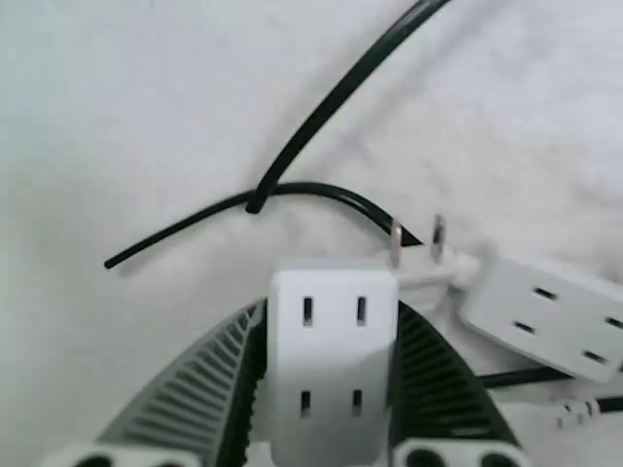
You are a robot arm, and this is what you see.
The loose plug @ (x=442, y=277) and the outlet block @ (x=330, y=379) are 39 mm apart.
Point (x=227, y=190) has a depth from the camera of 125 mm.
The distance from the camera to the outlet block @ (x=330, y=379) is 101 mm.
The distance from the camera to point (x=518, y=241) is 123 mm.
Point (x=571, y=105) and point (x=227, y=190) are 92 mm apart.
